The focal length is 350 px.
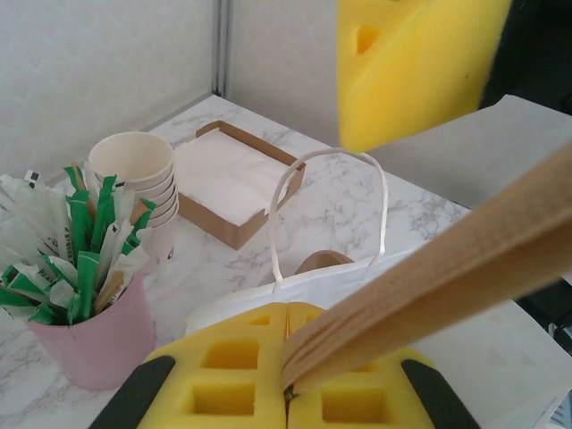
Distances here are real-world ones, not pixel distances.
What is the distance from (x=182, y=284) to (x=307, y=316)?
45.0cm

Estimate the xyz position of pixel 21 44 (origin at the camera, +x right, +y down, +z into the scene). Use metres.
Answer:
(-0.359, -0.230, 0.470)

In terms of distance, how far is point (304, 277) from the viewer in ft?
0.738

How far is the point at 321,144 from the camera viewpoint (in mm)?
809

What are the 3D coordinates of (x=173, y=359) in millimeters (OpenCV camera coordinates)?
(-20, 27, 63)

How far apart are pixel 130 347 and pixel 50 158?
40.7cm

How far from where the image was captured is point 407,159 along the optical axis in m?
0.806

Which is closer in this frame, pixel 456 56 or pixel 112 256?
pixel 456 56

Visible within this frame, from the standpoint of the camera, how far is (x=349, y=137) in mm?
65

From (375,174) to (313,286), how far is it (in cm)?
57.8

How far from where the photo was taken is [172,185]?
1.355 feet

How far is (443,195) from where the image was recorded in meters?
0.817

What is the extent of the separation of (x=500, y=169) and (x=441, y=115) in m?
0.763

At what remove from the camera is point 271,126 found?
82.5 cm

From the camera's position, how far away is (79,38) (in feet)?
1.766

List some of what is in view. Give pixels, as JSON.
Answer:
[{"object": "tan strip", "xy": [429, 259]}]

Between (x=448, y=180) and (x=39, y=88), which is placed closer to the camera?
(x=39, y=88)
